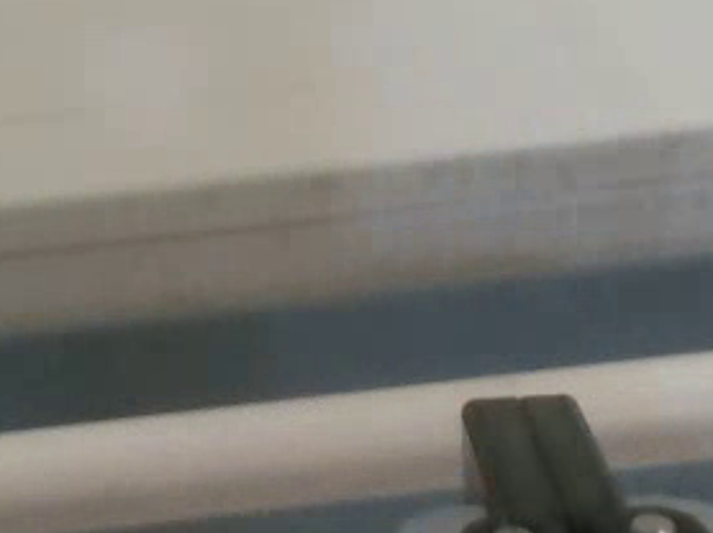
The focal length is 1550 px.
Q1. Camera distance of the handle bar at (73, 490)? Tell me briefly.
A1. From the lens, the handle bar at (73, 490) is about 29.3 centimetres away.

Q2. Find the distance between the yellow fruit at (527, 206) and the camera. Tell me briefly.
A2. No yellow fruit in view, so I can't say.

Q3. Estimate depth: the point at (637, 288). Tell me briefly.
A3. From where the picture was taken, the point at (637, 288) is about 38.4 centimetres away.

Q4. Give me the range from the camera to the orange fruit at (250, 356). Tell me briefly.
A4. There isn't an orange fruit in this view.

